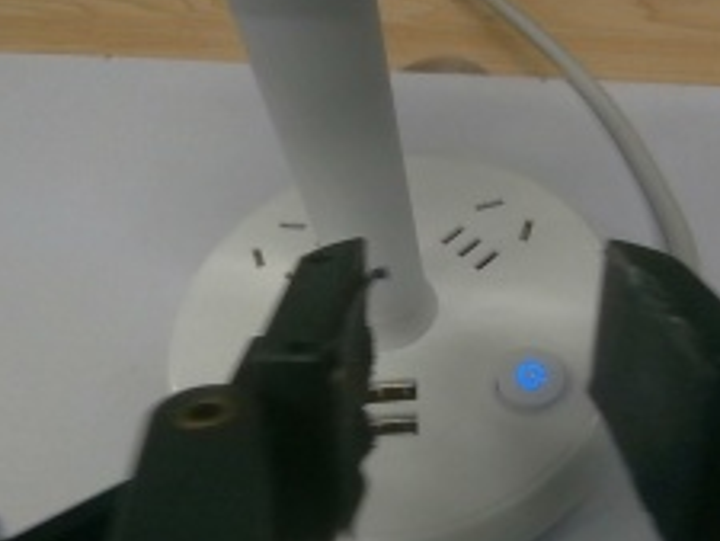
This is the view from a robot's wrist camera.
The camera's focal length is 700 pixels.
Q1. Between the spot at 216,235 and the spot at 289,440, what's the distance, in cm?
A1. 18.0 centimetres

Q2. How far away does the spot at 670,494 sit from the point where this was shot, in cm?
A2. 7.6 centimetres

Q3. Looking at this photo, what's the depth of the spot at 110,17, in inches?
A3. 15.8 inches

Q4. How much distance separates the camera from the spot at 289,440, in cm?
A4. 7.6 centimetres

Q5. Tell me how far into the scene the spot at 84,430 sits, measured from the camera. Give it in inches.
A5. 8.2 inches

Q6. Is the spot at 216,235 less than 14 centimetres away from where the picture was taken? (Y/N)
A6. N

